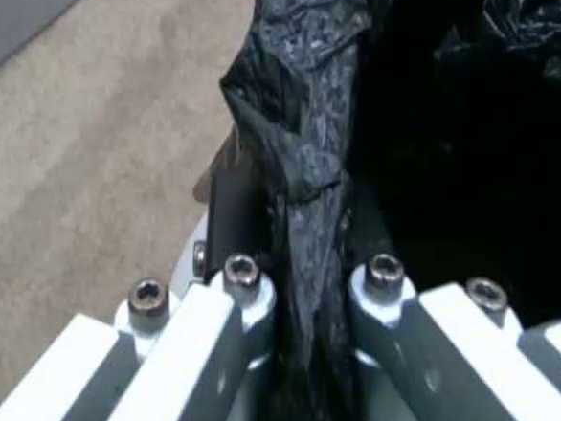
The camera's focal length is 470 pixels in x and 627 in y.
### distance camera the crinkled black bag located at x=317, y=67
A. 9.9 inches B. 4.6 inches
B

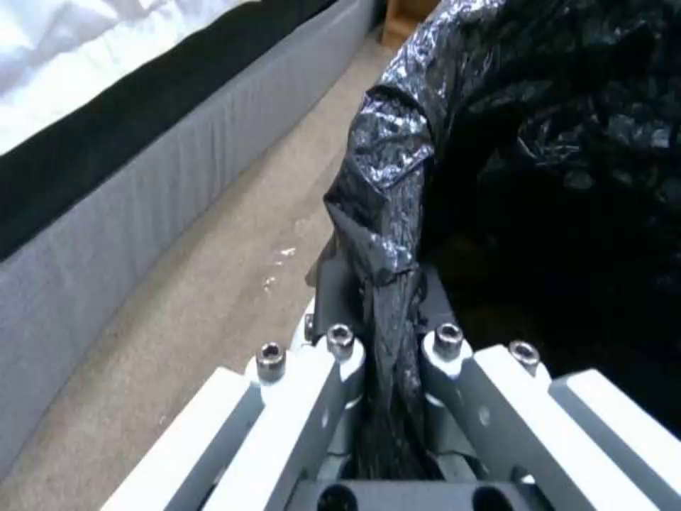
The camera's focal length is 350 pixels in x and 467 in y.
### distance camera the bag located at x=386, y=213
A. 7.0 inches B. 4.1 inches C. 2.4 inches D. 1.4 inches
B

